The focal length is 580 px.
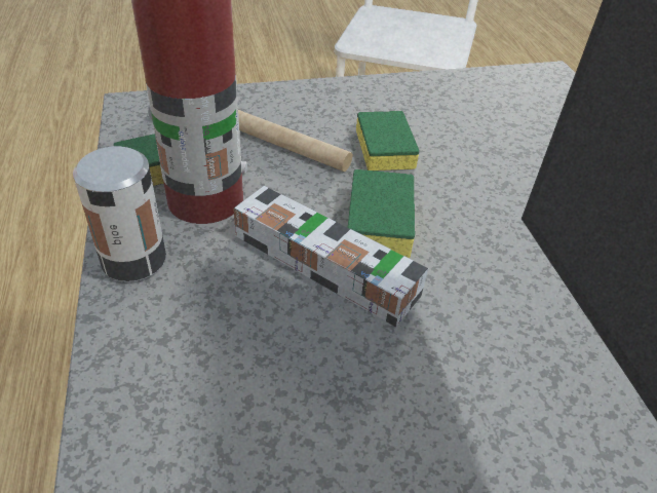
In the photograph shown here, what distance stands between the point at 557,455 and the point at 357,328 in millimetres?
193

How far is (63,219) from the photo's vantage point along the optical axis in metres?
1.955

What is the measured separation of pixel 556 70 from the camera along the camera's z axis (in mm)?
947

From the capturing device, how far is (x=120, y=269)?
556 mm

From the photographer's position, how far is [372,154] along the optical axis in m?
0.709

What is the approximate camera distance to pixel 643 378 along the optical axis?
1.129 feet

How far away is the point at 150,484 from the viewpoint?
0.429 meters

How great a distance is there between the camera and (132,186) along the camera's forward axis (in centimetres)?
50.0

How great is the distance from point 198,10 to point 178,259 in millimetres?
245

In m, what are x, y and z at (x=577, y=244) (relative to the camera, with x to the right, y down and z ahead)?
(0.163, -0.001, 0.392)

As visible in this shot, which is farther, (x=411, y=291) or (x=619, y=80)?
(x=411, y=291)

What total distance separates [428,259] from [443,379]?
0.486 ft

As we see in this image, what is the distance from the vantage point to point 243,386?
49.5cm

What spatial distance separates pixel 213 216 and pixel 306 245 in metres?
0.132

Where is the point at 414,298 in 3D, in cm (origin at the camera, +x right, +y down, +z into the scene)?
(8.1, 4.9, 56.0)

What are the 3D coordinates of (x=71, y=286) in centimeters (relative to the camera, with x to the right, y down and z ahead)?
(-78.6, 12.1, 174.0)

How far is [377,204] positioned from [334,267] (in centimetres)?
10.6

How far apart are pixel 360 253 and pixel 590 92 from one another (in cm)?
25.7

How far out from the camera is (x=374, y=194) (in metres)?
0.638
